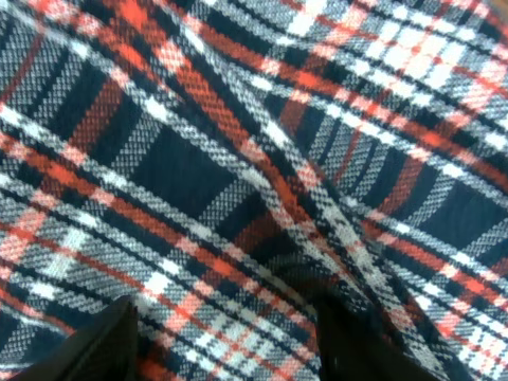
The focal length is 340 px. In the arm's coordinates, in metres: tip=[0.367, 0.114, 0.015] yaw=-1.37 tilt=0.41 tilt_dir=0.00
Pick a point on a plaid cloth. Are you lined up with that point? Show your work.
Plaid cloth: pixel (223, 158)
Where the gripper would land: (226, 310)
Gap right in the picture ≈ -0.002 m
Gap up in the picture ≈ 0.042 m
Picture right, in the arm's axes = (cos(yaw), sin(yaw)) = (cos(-1.37), sin(-1.37)) = (0.199, -0.980)
Picture up, in the arm's axes = (-sin(yaw), cos(yaw)) = (0.980, 0.199)
Move = gap right × picture right + gap up × picture up = -0.002 × (0.199, -0.980) + 0.042 × (0.980, 0.199) = (0.041, 0.010) m
New position = tip + move = (0.367, 0.114) + (0.041, 0.010) = (0.408, 0.124) m
Length of the move = √(0.041² + 0.010²) = 0.042 m
Lined up (within 0.02 m)? 0.042 ≥ 0.02, so no
